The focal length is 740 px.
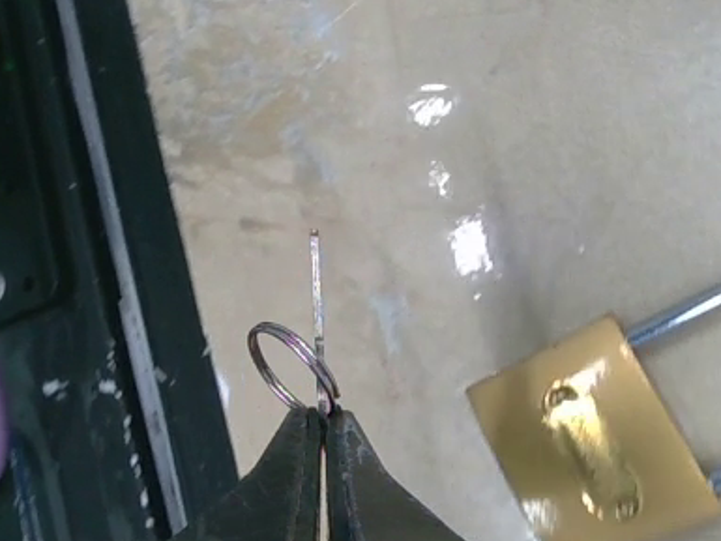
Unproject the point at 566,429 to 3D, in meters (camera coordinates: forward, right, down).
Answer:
(0.190, 0.053, 0.041)

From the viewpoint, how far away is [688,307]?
193 millimetres

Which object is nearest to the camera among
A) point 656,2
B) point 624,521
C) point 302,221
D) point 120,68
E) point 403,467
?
point 624,521

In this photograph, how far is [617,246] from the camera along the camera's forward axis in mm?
204

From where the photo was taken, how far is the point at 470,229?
8.73 inches

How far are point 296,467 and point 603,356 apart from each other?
110 mm

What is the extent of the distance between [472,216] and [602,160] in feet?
0.127

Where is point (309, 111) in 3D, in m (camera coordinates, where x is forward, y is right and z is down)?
(0.248, -0.017, -0.052)

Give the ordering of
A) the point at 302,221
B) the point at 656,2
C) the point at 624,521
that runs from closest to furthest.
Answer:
the point at 624,521
the point at 656,2
the point at 302,221

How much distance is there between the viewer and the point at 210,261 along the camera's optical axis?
0.261 metres

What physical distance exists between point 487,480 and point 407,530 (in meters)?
0.138

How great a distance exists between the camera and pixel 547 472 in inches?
7.54

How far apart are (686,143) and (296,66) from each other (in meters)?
0.124

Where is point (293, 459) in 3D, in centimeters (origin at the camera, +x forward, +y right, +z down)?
(10.9, -1.0, 2.8)

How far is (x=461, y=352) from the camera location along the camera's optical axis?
22.0cm

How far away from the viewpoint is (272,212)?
0.826ft

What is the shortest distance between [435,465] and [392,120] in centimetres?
10.7

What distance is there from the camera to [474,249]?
22.1 cm

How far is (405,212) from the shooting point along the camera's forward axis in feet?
0.757

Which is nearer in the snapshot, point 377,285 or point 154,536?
point 377,285

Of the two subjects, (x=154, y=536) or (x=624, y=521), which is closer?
(x=624, y=521)

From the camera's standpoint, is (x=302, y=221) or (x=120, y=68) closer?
(x=302, y=221)

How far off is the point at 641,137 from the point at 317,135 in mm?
99
